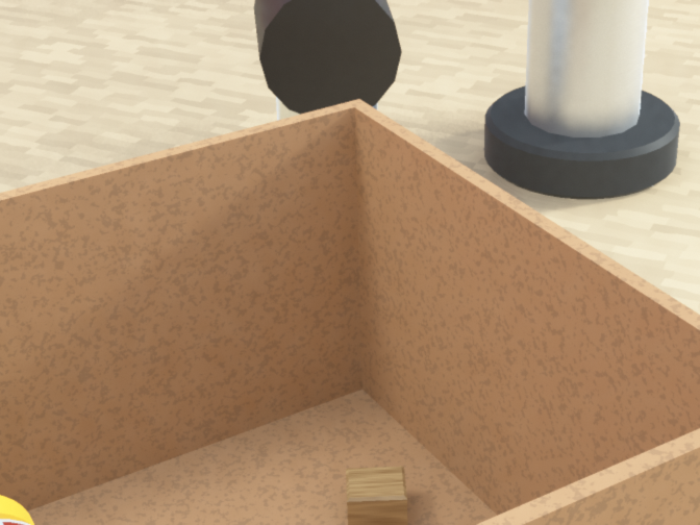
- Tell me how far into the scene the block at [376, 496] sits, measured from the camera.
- Approximately 659 millimetres
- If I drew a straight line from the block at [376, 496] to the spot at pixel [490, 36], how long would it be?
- Approximately 664 millimetres
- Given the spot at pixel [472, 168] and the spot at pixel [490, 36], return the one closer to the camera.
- The spot at pixel [472, 168]
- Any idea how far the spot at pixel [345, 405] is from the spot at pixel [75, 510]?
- Approximately 155 millimetres
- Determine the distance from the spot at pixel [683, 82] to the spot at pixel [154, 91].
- Approximately 430 millimetres
